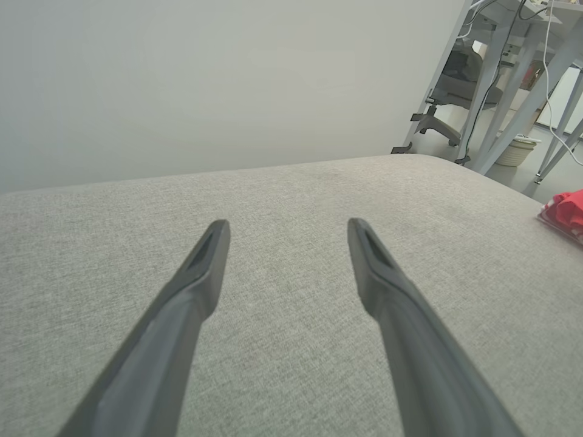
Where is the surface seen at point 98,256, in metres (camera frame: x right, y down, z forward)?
(-0.108, 0.021, 0.160)

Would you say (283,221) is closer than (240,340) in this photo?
No

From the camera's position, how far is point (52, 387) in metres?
0.104

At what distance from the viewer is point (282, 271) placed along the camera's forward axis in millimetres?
188

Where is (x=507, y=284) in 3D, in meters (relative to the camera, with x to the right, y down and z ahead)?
(0.175, 0.054, 0.245)

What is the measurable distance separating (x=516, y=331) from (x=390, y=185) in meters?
0.206

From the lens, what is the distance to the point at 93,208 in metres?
0.195

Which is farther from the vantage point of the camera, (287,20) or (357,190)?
(287,20)

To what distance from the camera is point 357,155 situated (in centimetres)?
68.1

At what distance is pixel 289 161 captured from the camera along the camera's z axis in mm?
588

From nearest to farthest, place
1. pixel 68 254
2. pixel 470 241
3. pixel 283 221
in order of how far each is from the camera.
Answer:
pixel 68 254 → pixel 283 221 → pixel 470 241

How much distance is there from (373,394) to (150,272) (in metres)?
0.128

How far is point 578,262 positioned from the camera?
1.018 ft

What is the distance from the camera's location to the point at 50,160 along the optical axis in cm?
37.2

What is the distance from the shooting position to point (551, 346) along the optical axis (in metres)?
0.199

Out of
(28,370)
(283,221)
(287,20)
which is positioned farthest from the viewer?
(287,20)

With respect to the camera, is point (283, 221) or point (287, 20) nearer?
point (283, 221)

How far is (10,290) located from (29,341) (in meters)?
0.033

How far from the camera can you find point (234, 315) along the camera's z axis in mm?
151

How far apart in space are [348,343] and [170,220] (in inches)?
5.44

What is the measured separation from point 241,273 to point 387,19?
54.5cm

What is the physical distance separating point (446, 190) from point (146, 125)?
42.6 cm

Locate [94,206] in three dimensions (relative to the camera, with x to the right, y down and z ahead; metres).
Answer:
(-0.136, -0.008, 0.196)
